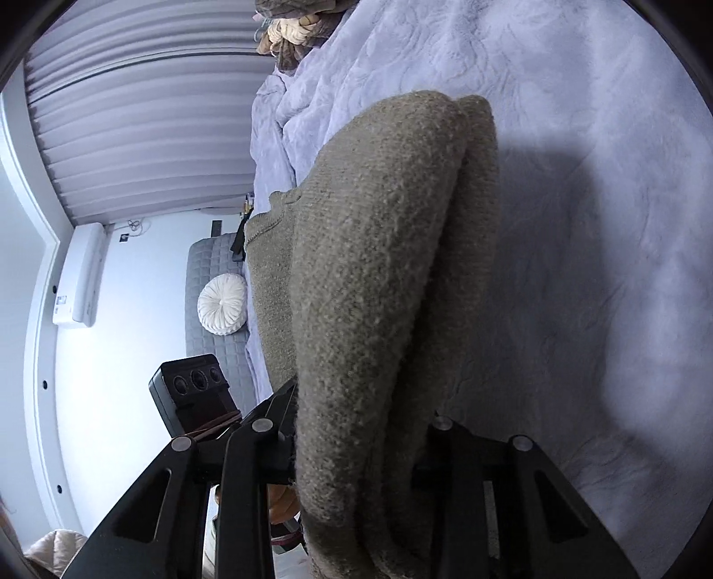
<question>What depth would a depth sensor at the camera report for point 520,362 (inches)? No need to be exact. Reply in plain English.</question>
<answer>Point 520,362 appears at a camera distance of 4 in.</answer>
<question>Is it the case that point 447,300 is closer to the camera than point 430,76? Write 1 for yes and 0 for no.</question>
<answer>1</answer>
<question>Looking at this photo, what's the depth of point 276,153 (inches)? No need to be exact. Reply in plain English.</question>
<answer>The distance between the camera and point 276,153 comes out to 26 in.</answer>
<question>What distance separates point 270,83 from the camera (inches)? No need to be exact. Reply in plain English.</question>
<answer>Point 270,83 has a depth from the camera of 33 in.</answer>
